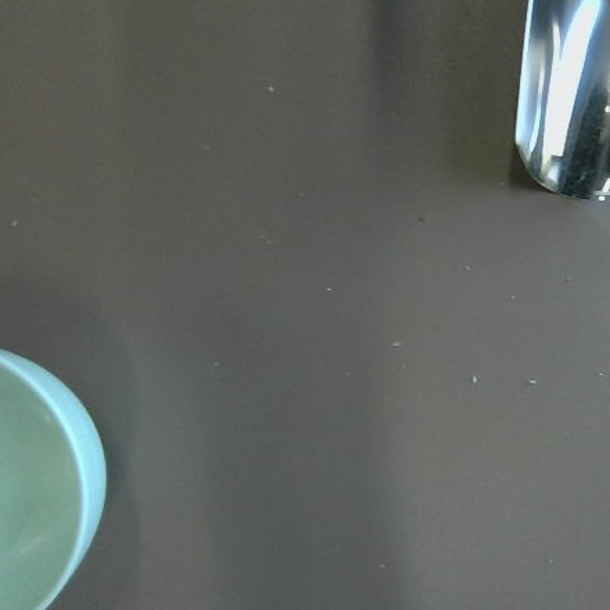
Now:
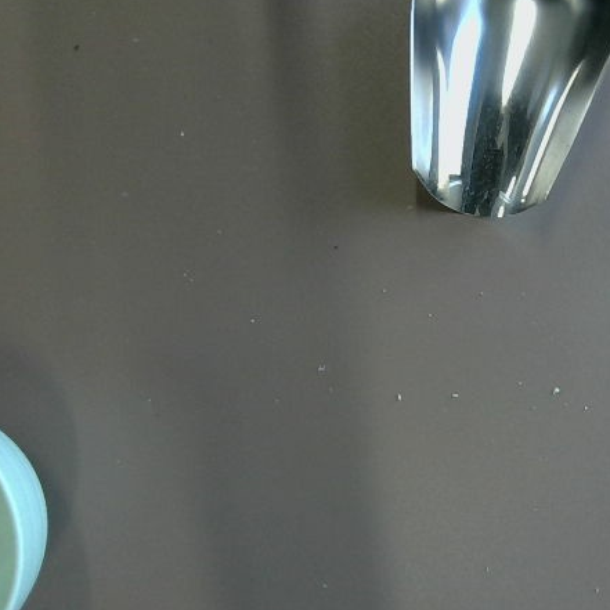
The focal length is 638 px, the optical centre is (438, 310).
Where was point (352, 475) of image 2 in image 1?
[419, 455]
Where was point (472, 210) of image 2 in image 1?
[568, 192]
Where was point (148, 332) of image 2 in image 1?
[221, 293]
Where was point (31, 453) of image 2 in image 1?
[91, 407]
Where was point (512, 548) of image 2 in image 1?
[577, 542]
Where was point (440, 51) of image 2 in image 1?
[557, 24]
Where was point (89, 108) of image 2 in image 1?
[174, 53]
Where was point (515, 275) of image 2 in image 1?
[605, 263]
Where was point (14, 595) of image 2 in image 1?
[76, 553]
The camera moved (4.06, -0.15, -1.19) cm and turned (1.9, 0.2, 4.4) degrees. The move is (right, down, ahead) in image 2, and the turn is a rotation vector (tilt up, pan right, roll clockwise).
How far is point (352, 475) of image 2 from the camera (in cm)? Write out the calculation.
Match in image 1: (419, 455)
Lens distortion: small
With the camera's turn undone = (419, 455) rotated by (-1.9, -0.2, -4.4) degrees = (429, 479)
Disparity in x = 429 - 352 = 77 px
Pixels from centre = 429 - 438 = -9 px
Depth = (focal length * move right - pixels from centre * move ahead) / disparity = (638 * 4.06 - (-9) * (-1.19)) / 77 = (2590.28 - 10.71) / 77 = 2579.57 / 77 = 33.5 cm
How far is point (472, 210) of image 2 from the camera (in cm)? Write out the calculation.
Match in image 1: (568, 192)
Lens distortion: small
With the camera's turn undone = (568, 192) rotated by (-1.9, -0.2, -4.4) degrees = (556, 204)
Disparity in x = 556 - 472 = 84 px
Pixels from centre = 556 - 438 = 118 px
Depth = (focal length * move right - pixels from centre * move ahead) / disparity = (638 * 4.06 - 118 * (-1.19)) / 84 = (2590.28 - (-140.42)) / 84 = 2730.7 / 84 = 32.5 cm
